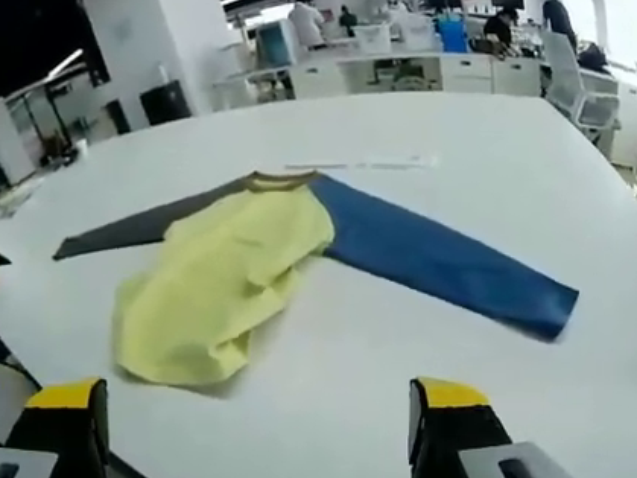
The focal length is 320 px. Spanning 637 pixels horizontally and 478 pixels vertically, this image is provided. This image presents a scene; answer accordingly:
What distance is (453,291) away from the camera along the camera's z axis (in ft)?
1.046

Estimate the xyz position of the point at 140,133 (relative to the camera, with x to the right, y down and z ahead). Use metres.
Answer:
(-0.857, -0.535, 1.353)

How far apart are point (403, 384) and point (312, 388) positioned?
7.9 cm

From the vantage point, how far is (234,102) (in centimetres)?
303.8

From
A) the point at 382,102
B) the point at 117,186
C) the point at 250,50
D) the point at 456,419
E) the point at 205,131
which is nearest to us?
the point at 456,419

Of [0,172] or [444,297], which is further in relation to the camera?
[0,172]

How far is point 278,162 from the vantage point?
2.204ft

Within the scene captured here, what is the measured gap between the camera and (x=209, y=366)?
0.869 feet

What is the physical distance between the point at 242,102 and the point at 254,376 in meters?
3.351

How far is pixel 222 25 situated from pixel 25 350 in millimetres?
3573

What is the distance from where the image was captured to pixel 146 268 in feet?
1.439

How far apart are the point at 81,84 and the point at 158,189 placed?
5.577 meters

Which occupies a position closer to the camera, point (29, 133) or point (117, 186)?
point (117, 186)

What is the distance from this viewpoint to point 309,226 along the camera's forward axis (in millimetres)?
445

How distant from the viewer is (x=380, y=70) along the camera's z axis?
4.290 meters

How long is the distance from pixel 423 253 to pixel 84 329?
0.458 meters

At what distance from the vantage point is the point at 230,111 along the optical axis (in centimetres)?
120.4

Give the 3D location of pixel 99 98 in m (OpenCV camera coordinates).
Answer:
(-2.474, -1.699, 2.866)

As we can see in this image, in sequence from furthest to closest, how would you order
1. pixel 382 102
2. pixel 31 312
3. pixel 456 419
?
pixel 382 102
pixel 31 312
pixel 456 419

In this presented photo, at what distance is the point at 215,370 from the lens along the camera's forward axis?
26.2 centimetres

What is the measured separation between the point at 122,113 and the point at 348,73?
247.5 centimetres

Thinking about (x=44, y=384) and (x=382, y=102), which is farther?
(x=382, y=102)

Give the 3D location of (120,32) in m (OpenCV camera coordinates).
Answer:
(-1.839, -2.100, 2.267)
